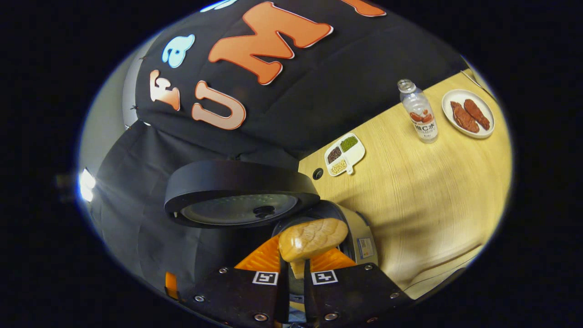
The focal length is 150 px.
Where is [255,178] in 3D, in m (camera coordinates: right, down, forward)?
(-0.035, 0.013, 0.134)

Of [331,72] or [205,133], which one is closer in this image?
[331,72]

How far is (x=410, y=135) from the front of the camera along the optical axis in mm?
325

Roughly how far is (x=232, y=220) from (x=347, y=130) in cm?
61.5

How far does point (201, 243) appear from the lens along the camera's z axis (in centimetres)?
65.1

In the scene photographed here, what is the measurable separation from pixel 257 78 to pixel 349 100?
367 mm

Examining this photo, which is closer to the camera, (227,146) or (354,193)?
(354,193)

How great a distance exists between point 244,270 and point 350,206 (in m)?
0.40

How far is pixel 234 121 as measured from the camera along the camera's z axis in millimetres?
665

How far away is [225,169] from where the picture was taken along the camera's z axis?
0.12 m

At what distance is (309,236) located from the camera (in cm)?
9.5

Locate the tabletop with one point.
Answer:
(432, 191)

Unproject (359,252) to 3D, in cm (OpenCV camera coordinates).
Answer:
(9.5, 14.0, 15.8)

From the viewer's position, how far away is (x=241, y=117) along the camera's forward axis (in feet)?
2.09

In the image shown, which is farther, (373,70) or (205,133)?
(205,133)

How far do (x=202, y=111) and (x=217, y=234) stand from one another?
83.9cm

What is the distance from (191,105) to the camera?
55.5 cm

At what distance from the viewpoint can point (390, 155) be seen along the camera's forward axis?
1.212ft

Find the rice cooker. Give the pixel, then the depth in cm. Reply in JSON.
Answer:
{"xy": [364, 236], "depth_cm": 19.7}
